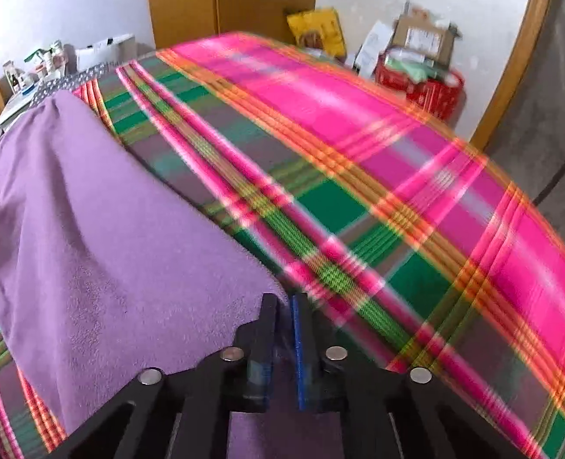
Depth of pixel (341, 56) minus depth of pixel (256, 210) in meters?
About 0.906 meters
Does pixel (94, 175) appear deeper in the image than pixel (225, 70)?
No
Depth of pixel (251, 64) from the viewer in meters?
About 0.313 meters
For this image, determine the depth of pixel (185, 363). I need it in meters.
About 0.107 meters
